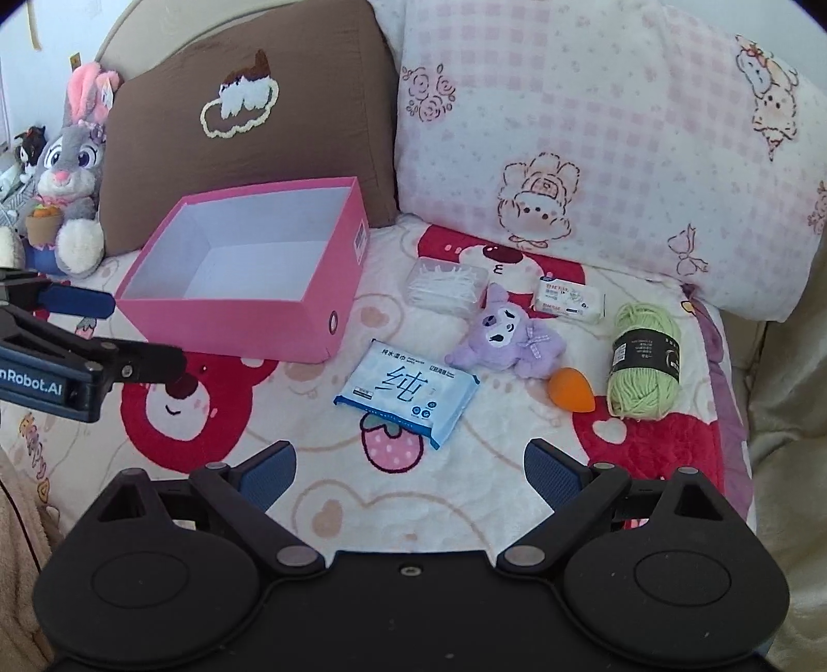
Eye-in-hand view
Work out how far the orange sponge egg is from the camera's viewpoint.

353 millimeters

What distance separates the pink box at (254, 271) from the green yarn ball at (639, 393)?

510 millimeters

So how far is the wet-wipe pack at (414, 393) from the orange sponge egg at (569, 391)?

152 millimeters

